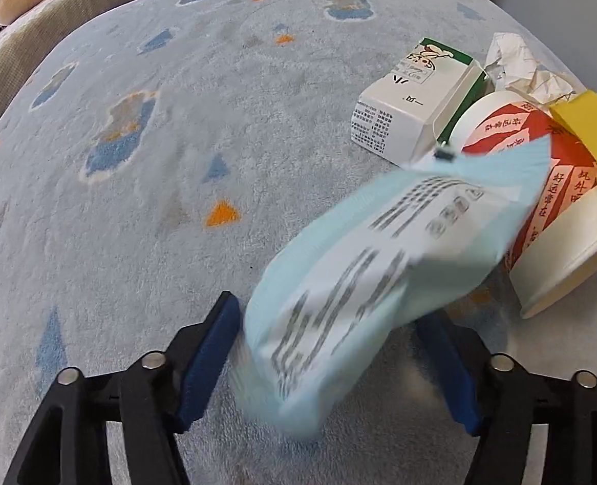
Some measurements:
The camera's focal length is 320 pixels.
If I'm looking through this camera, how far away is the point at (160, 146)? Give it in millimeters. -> The depth is 173 millimeters.
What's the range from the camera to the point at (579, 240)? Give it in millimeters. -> It's 62 millimeters away.
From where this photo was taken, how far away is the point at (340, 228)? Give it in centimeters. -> 7.9 centimeters.
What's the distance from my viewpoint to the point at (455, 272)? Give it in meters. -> That's 0.064 meters.
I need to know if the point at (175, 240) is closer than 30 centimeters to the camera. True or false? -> True
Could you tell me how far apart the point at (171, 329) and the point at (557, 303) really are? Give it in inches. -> The distance is about 6.9 inches.
